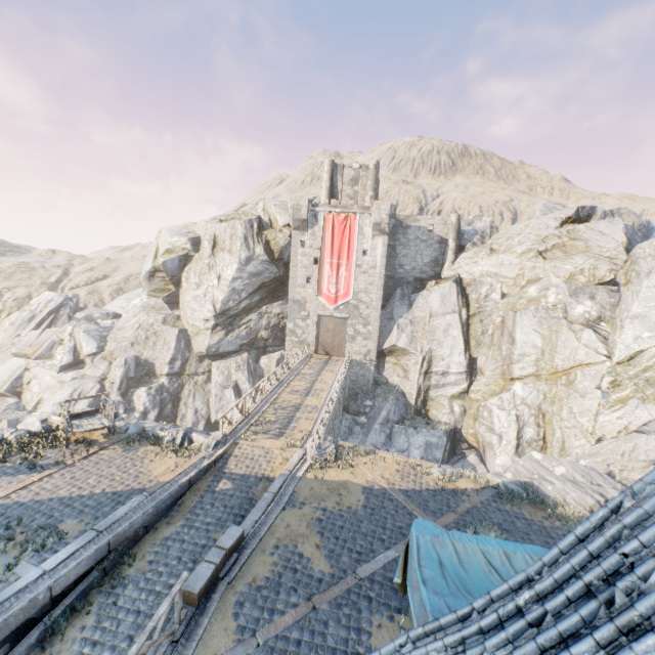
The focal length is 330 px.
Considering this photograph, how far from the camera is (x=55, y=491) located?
1088cm

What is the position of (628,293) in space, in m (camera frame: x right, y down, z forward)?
(18.74, -2.13, 20.36)

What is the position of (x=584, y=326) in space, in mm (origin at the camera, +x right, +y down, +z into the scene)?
(16308, -32, 20750)

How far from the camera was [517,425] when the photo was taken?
21516 mm

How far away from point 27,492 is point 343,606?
35.1 ft

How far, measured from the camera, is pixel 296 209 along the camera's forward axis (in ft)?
99.7

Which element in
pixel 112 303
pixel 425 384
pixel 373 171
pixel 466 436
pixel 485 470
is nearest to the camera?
pixel 485 470

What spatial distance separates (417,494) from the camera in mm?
12203

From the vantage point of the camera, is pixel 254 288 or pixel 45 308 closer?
pixel 254 288

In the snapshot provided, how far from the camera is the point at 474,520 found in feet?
36.4

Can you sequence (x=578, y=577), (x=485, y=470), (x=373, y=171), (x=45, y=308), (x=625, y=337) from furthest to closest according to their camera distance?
1. (x=45, y=308)
2. (x=373, y=171)
3. (x=485, y=470)
4. (x=625, y=337)
5. (x=578, y=577)

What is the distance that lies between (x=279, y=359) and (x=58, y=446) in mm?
21725

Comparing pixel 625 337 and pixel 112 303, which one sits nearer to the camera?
pixel 625 337

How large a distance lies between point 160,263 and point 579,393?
127ft

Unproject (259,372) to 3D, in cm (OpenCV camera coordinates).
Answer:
(-700, 458, 3369)

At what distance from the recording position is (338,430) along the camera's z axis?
27.0m

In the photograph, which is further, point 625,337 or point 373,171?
point 373,171

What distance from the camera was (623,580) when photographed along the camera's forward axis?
247 centimetres

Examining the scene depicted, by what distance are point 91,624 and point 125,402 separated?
26168 mm

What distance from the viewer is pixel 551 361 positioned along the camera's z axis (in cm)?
2162

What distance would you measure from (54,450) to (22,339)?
106 ft

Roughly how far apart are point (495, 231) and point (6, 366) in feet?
167

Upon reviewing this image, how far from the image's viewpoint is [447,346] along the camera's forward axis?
28.6 meters
